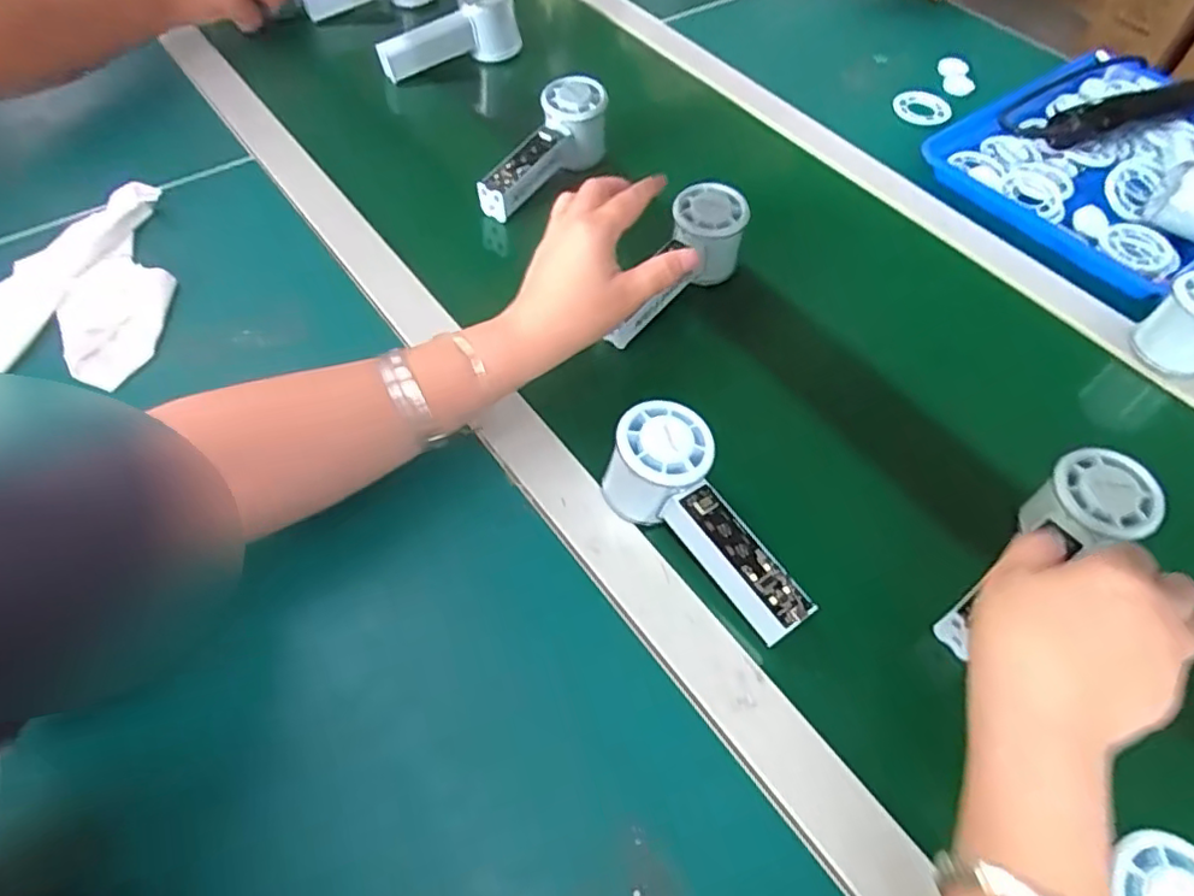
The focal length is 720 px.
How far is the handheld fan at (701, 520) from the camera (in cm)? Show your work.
Opposite edges: (619, 418), (814, 612)
Actual size ≈ 16.0 cm
Apparent size = √((814 − 619)² + (612 − 418)²) = 275 px
Depth = focal length × actual size / apparent size = 720 × 16.0 / 275 = 41.9 cm
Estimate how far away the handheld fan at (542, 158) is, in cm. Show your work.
Opposite edges: (600, 83), (502, 224)
Actual size ≈ 15.3 cm
Apparent size = √((600 − 502)² + (224 − 83)²) = 172 px
Depth = focal length × actual size / apparent size = 720 × 15.3 / 172 = 64.0 cm
